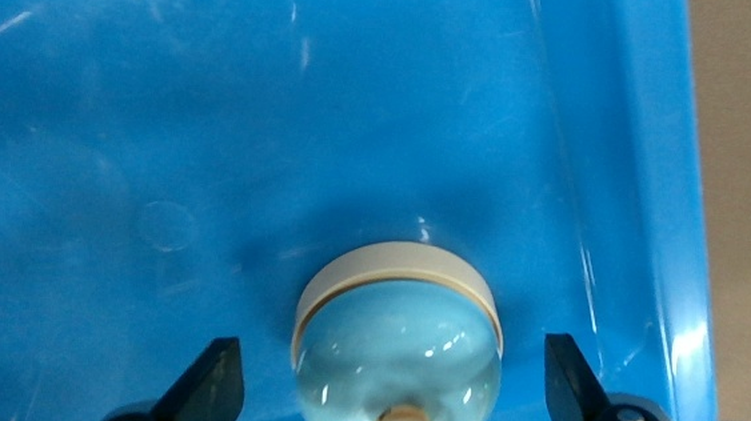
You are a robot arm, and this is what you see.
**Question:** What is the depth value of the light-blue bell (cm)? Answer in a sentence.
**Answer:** The camera sees the light-blue bell at a depth of 13.1 centimeters.

